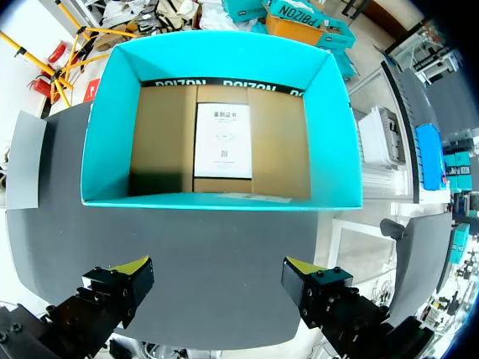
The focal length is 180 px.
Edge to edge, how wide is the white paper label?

0.113 m

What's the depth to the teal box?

0.252 m

